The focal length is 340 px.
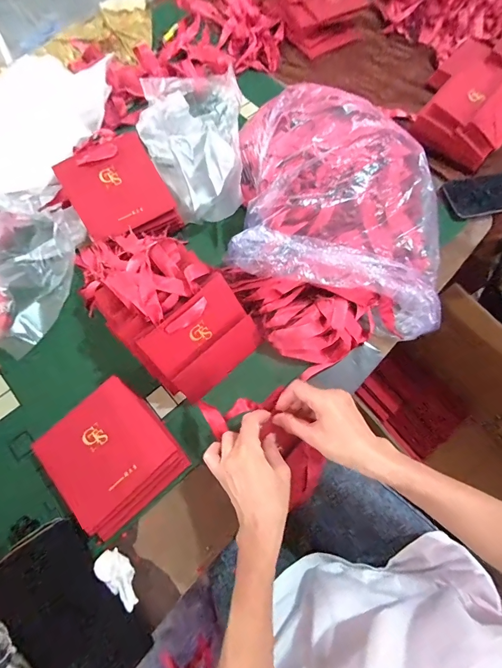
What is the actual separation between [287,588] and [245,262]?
478mm

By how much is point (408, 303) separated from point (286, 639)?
464mm

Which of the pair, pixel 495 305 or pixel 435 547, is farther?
pixel 495 305

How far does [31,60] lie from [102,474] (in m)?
0.853

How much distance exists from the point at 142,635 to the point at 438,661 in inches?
12.62

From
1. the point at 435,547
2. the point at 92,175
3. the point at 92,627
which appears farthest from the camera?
the point at 92,175

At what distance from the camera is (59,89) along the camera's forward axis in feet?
2.266

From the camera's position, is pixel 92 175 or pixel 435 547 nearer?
pixel 435 547

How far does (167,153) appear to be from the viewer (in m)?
0.594

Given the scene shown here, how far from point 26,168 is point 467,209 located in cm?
81.1

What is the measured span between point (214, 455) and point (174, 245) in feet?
0.926

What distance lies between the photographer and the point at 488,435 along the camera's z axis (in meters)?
0.878

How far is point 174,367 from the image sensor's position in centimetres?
45.3

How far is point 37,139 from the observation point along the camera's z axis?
0.647m

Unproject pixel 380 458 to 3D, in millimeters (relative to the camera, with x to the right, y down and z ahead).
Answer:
(142, 137, 378)

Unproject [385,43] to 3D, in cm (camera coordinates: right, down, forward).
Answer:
(29.2, -63.2, 75.0)

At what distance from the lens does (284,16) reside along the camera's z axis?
2.494ft

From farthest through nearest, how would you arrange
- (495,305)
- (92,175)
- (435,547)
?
(495,305) → (92,175) → (435,547)

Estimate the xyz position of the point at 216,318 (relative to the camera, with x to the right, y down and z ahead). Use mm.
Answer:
(-47, -20, 466)

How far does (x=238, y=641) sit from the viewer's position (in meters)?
0.325

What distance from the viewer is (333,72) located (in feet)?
2.337

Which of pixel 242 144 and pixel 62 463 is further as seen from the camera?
pixel 242 144

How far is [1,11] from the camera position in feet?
4.833
